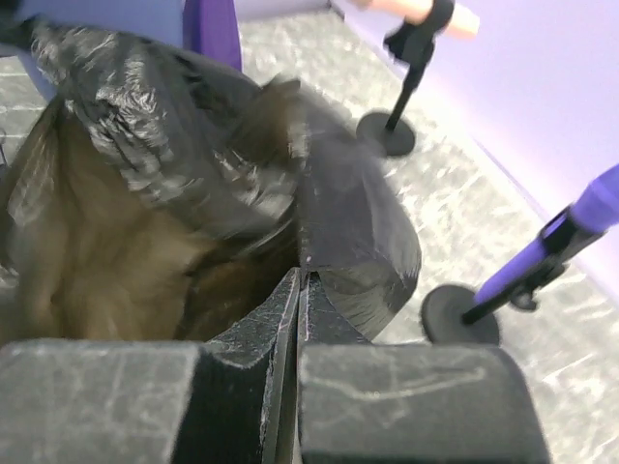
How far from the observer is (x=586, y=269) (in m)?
0.63

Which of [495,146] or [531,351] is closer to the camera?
[531,351]

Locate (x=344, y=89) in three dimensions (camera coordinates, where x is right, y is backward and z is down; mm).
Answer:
(54, -742, -275)

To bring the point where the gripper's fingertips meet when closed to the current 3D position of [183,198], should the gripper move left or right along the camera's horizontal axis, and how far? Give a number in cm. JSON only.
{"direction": "left", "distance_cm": 7.2}

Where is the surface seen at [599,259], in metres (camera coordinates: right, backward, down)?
(0.482, -0.642, 0.051)

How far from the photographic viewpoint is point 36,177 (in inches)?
8.75

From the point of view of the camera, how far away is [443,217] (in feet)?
2.05

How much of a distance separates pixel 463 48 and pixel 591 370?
1.903 ft

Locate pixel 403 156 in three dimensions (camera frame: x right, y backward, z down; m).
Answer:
(0.155, -0.678, -0.132)

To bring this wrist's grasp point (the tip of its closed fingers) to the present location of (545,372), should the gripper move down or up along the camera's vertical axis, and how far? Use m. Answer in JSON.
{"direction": "down", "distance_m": 0.178}

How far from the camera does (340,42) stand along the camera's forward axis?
0.82 m

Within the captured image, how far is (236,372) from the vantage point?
1.73 inches

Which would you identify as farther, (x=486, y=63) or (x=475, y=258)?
(x=486, y=63)

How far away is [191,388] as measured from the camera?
32 mm

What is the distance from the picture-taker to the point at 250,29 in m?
0.78

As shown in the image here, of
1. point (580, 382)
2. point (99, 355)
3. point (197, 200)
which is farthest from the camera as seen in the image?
point (580, 382)

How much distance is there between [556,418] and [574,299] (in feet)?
0.65

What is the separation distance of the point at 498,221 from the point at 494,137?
0.613ft

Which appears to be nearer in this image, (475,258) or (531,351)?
(531,351)

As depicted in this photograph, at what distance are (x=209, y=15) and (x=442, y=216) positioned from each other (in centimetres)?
48.1

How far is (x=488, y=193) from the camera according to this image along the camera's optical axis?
67.5 centimetres

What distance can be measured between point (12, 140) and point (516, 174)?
2.735 feet

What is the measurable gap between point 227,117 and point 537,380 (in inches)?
20.53

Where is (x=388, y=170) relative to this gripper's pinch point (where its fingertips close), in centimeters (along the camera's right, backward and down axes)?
(12.7, -50.2, -12.0)

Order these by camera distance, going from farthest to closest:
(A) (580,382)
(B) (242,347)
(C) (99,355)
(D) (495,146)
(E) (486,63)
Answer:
1. (D) (495,146)
2. (E) (486,63)
3. (A) (580,382)
4. (B) (242,347)
5. (C) (99,355)

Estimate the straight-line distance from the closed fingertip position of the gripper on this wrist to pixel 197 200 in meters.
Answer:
0.10

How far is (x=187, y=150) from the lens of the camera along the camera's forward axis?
0.721 ft
